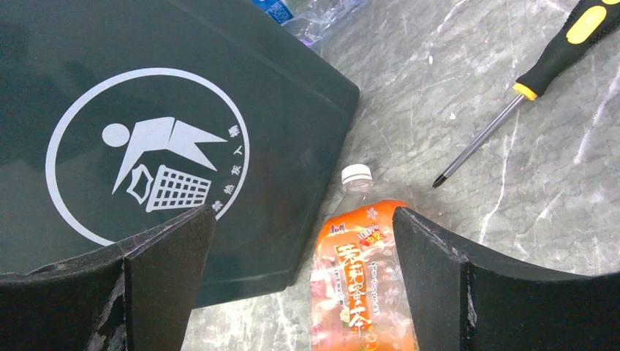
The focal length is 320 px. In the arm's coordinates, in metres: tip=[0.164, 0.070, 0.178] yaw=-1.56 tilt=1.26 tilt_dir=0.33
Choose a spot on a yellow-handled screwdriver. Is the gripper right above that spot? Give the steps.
Yellow-handled screwdriver: at (593, 22)
Going straight down, the gripper lands at: (451, 234)
Gap right in the picture ≈ 0.117 m
Gap up in the picture ≈ 0.130 m
Picture right, in the arm's axes = (cos(yaw), sin(yaw)) = (cos(-1.56), sin(-1.56)) = (0.011, -1.000)
Picture up, in the arm's axes = (-sin(yaw), cos(yaw)) = (1.000, 0.011)
Move = gap right × picture right + gap up × picture up = 0.117 × (0.011, -1.000) + 0.130 × (1.000, 0.011) = (0.131, -0.116) m
New position = tip + move = (0.164, 0.070) + (0.131, -0.116) = (0.295, -0.046) m
Length of the move = √(0.131² + (-0.116)²) = 0.175 m
Lined up (within 0.02 m)? 0.175 ≥ 0.02, so no
